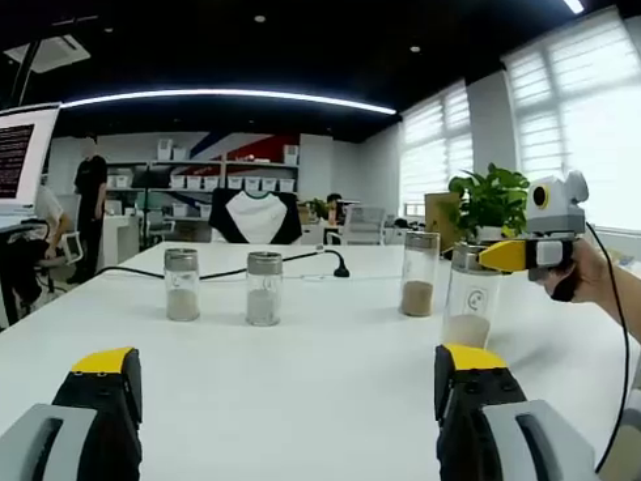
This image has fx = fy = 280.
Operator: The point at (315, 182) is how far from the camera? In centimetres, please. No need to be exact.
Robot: Around 510 cm.
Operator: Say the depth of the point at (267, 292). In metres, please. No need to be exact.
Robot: Depth: 0.32 m.
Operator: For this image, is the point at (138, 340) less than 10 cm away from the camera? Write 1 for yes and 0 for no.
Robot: 0
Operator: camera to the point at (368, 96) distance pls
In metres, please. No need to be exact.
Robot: Depth: 3.62 m.
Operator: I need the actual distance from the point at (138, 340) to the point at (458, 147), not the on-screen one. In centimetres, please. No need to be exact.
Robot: Just about 352 cm.
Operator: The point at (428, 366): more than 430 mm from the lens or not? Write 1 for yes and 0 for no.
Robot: 0
